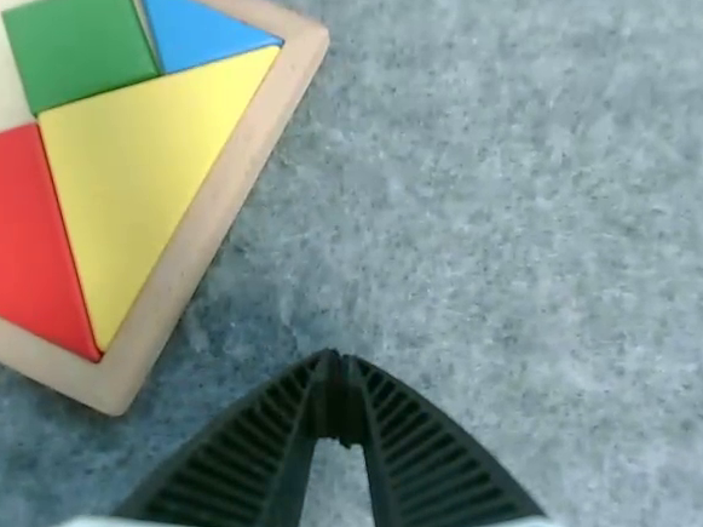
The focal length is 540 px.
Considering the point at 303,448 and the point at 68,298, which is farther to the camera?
the point at 68,298

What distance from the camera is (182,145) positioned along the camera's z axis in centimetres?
14.8

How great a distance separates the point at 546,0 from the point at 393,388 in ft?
0.441

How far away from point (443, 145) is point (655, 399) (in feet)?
0.292

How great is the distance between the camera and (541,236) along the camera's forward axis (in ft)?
0.496

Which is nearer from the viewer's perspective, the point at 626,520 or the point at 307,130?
the point at 626,520

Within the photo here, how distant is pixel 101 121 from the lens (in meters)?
0.149

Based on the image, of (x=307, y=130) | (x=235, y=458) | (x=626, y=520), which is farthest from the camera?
(x=307, y=130)

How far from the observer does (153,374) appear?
14.2 cm

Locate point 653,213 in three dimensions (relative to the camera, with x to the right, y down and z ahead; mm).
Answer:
(86, -14, 153)

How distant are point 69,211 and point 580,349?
138 millimetres

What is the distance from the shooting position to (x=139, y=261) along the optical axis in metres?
0.140

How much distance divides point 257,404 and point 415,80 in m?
0.107

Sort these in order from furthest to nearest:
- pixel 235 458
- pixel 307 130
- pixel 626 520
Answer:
pixel 307 130 → pixel 626 520 → pixel 235 458

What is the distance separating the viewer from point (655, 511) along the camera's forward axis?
13.2 centimetres

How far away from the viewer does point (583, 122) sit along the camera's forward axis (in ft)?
0.525

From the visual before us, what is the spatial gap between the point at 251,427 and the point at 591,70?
0.469 feet

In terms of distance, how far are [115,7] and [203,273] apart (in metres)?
0.081

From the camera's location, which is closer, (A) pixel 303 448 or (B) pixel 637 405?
(A) pixel 303 448

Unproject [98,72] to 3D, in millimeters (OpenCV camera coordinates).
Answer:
(-69, -52, 153)

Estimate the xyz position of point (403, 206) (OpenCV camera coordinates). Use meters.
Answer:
(0.015, -0.016, 0.153)

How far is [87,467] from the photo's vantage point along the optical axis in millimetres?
137

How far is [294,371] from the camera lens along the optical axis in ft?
0.378
